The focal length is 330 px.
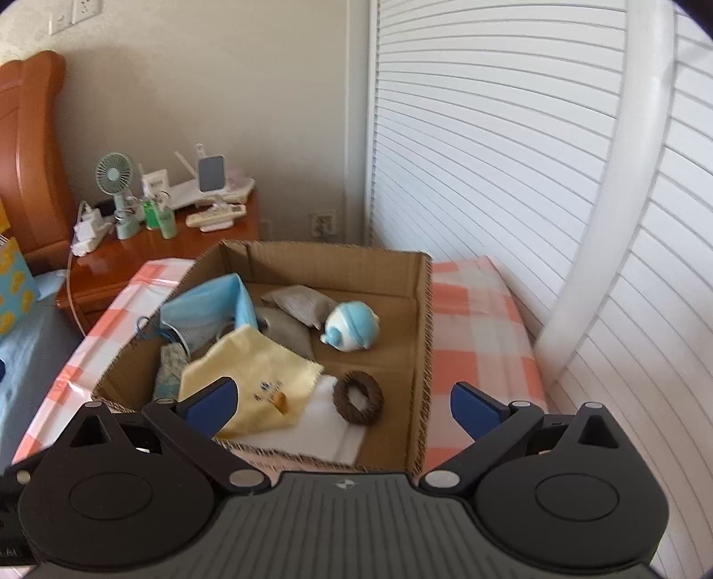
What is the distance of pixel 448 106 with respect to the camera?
18.86 inches

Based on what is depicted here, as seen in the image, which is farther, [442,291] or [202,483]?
[442,291]

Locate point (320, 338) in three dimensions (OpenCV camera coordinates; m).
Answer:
(-0.026, 0.033, 0.336)

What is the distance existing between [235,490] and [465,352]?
0.323 m

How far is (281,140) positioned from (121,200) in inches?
18.42

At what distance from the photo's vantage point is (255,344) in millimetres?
292

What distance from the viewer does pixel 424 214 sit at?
0.668 metres

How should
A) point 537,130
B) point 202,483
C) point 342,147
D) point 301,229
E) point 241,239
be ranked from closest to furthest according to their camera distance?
point 202,483, point 537,130, point 241,239, point 342,147, point 301,229

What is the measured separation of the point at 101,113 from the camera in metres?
0.620

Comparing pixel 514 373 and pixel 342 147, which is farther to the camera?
pixel 342 147

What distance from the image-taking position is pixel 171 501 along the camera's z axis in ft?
0.149

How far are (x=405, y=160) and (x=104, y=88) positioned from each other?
847 mm

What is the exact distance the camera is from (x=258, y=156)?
2.839 ft

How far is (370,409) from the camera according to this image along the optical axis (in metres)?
0.255

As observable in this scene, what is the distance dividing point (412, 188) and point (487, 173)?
276 mm

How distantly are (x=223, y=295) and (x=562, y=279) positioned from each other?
0.385 metres

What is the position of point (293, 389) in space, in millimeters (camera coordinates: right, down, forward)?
(-44, 72, 278)

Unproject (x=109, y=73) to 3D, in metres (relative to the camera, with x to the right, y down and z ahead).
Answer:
(-0.638, -0.629, 0.555)

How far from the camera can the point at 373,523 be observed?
4.5cm

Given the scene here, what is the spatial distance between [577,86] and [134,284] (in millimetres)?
643

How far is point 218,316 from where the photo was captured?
0.332 m

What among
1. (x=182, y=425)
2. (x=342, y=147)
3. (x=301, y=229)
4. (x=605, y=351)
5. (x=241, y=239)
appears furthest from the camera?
(x=301, y=229)

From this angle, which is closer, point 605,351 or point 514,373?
point 605,351
